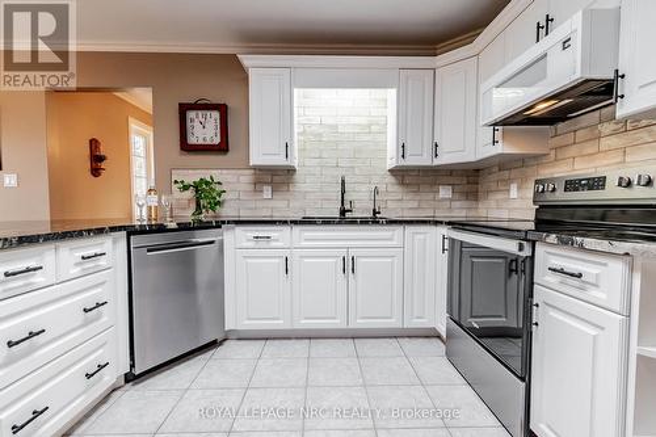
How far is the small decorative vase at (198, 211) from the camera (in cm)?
275.0
